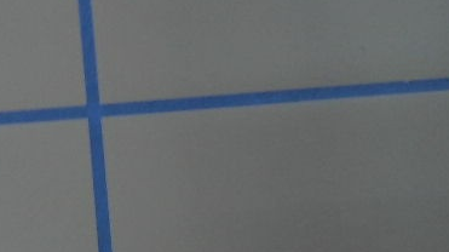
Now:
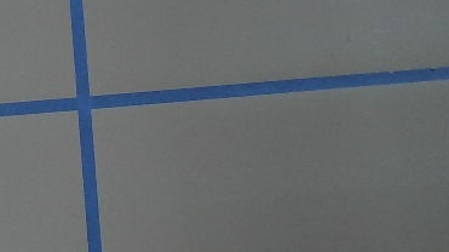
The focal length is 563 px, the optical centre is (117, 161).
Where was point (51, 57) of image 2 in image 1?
[61, 65]
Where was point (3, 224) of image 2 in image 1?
[12, 234]
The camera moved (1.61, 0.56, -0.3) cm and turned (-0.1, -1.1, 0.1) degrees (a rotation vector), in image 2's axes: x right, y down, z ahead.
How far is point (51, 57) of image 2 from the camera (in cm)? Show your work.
In image 1: (61, 65)
Lens distortion: small
Corrected for the turn = (61, 65) rotated by (0.1, 1.1, -0.1) degrees = (72, 64)
Disparity in x = 72 - 51 = 21 px
Pixels from centre = 72 - 117 = -45 px
Depth = (focal length × move right - pixels from centre × move ahead) / disparity = (563 × 1.61 - (-45) × (-0.3)) / 21 = (906.43 - 13.5) / 21 = 892.93 / 21 = 42.5 cm
